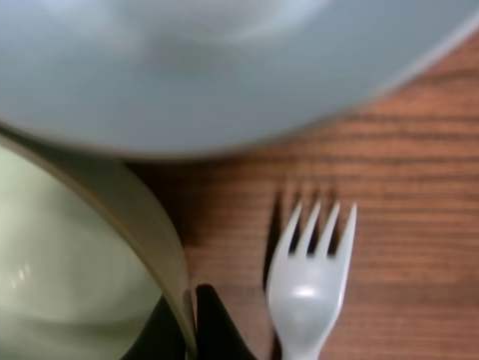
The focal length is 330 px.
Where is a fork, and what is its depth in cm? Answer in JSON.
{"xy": [306, 275], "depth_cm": 10.3}
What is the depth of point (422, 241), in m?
0.102
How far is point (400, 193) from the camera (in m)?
0.097
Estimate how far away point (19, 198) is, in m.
0.109
